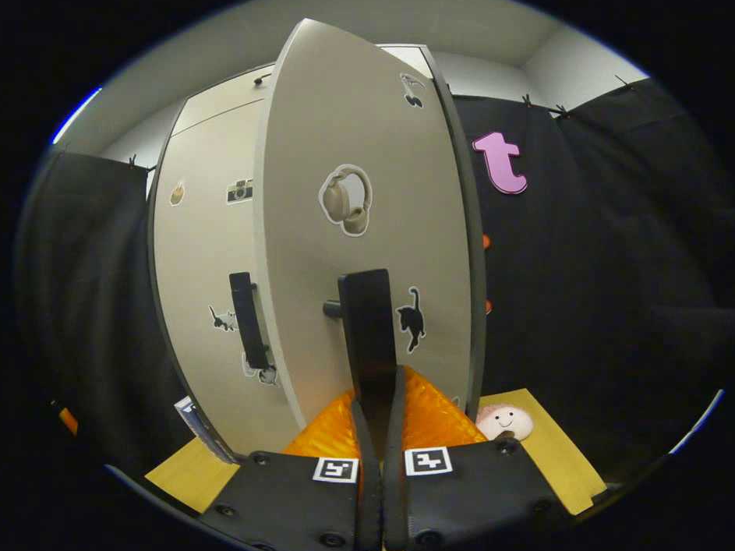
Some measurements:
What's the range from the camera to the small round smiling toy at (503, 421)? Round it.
Around 29 cm.

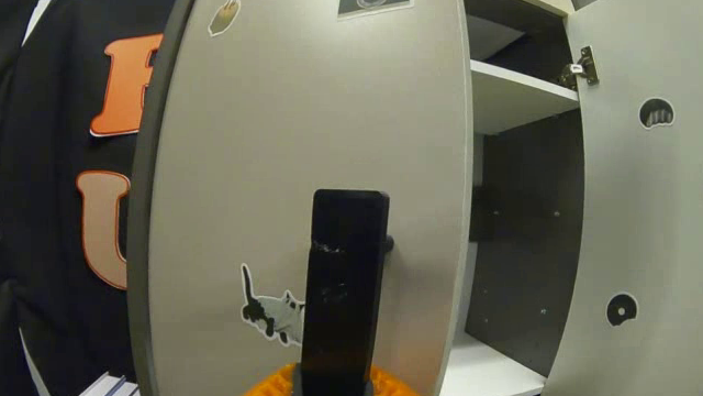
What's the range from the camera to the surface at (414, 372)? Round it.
Around 11 cm.

